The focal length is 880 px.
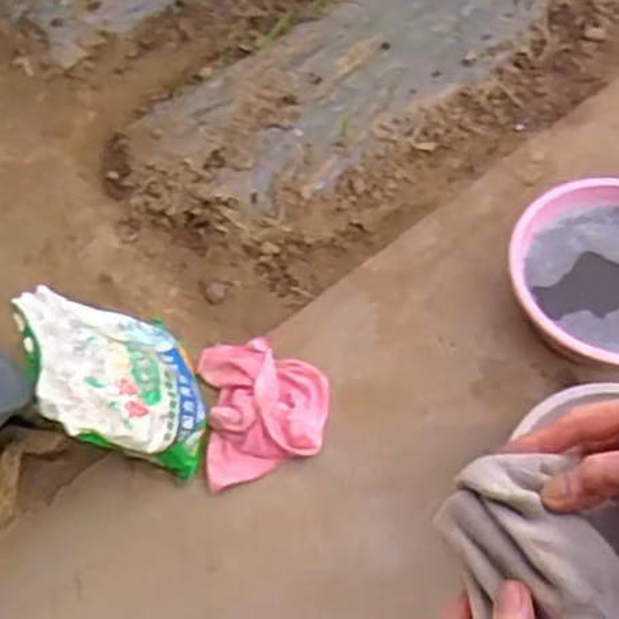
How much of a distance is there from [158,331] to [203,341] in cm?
11.3

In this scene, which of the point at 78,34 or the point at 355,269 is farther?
the point at 78,34

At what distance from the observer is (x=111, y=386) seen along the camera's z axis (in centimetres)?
135.9

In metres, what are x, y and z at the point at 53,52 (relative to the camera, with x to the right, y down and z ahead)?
(-0.588, -0.590, 2.028)

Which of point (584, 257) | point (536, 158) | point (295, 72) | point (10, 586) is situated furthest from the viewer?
point (295, 72)

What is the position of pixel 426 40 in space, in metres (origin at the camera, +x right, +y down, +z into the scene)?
(0.262, -0.605, 1.983)

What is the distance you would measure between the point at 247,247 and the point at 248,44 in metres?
0.56

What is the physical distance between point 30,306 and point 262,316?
0.48m

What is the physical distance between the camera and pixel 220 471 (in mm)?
1479

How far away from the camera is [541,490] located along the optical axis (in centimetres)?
49.6

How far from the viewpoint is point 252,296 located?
5.525 ft

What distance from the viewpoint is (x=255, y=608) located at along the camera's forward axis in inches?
54.12

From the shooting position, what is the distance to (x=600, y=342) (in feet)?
4.80

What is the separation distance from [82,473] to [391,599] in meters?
0.57

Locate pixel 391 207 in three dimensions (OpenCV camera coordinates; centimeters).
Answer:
(16.7, -20.5, 177.7)

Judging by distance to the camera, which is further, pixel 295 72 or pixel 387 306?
pixel 295 72

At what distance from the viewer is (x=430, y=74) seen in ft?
6.24

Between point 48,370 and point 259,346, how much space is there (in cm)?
42.5

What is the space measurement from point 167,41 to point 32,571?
1249mm

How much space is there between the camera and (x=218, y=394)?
1551 mm

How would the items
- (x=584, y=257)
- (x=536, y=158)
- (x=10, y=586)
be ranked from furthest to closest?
(x=536, y=158), (x=584, y=257), (x=10, y=586)

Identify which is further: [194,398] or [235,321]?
[235,321]

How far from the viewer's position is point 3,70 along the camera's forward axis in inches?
79.99
